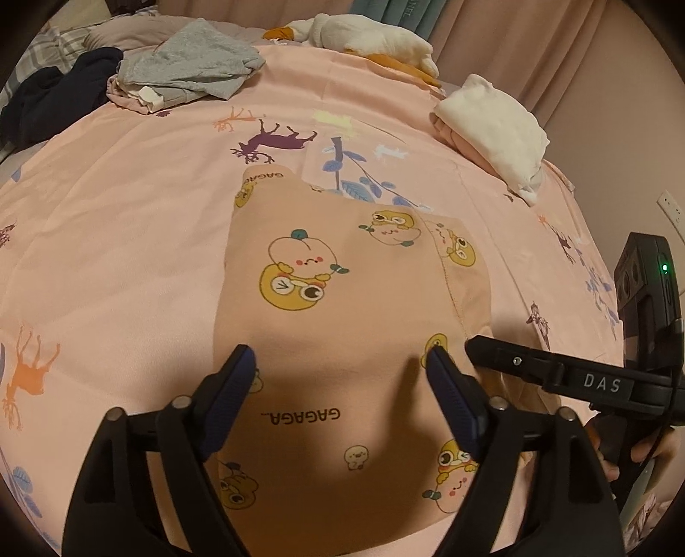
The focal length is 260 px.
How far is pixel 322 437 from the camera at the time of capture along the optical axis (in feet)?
0.33

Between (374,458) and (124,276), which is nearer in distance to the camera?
(374,458)

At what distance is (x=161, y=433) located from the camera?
0.171ft

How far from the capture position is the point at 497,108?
1.354 feet

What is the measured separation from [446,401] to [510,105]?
66.1 cm

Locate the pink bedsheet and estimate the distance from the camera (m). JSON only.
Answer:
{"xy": [128, 223], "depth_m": 0.149}

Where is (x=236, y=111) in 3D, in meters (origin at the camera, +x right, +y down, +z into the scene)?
(-0.152, -0.246, 0.301)

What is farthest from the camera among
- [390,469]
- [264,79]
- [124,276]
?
[264,79]

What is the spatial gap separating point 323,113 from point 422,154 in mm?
176

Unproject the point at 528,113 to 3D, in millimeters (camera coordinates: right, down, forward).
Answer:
(449, -406, 420)

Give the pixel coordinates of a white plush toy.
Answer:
(367, 38)

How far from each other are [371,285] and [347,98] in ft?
1.51

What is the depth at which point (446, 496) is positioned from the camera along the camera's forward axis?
9.4 centimetres

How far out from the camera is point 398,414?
0.11m

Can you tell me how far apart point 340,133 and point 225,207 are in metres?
0.23

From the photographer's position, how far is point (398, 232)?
0.598 ft

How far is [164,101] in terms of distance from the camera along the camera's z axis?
0.839 feet

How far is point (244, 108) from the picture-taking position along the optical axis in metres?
0.31

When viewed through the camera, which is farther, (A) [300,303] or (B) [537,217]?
(B) [537,217]

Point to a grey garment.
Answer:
[192, 64]

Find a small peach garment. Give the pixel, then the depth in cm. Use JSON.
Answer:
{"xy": [334, 309], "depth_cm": 12.7}
